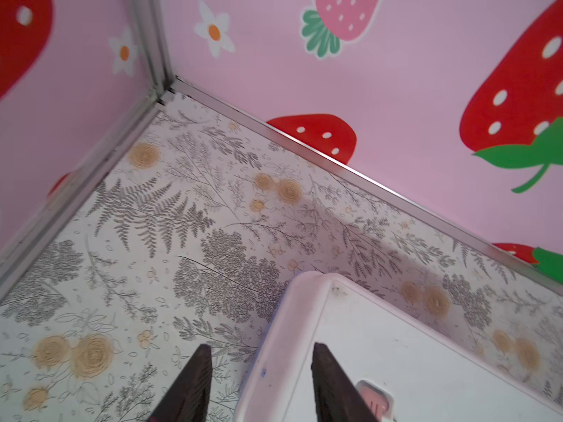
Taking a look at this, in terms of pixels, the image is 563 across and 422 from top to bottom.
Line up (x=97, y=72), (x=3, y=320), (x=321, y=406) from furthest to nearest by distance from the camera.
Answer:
1. (x=97, y=72)
2. (x=3, y=320)
3. (x=321, y=406)

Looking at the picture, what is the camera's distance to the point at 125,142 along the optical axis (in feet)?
1.091

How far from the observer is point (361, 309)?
0.194 meters

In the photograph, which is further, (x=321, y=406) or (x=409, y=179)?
(x=409, y=179)

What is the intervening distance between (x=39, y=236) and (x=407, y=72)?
46.4 centimetres

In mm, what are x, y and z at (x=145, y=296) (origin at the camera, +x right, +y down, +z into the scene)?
(-163, 95, 266)

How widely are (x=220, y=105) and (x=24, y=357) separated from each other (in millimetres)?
392

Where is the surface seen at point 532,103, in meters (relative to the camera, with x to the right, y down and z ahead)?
(0.249, -0.100, 0.260)

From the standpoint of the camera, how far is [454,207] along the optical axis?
1.286ft

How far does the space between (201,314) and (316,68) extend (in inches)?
12.47

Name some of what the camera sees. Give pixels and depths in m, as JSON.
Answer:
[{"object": "white lid", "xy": [411, 365], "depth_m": 0.189}]

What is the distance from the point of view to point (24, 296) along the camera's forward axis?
23.6 cm

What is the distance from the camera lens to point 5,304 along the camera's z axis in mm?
229

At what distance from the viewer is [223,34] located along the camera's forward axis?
1.022 ft

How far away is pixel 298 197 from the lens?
36.8 cm

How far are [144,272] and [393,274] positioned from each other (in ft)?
1.125

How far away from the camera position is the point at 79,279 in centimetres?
25.5

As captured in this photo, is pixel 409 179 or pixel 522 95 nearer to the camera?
pixel 522 95
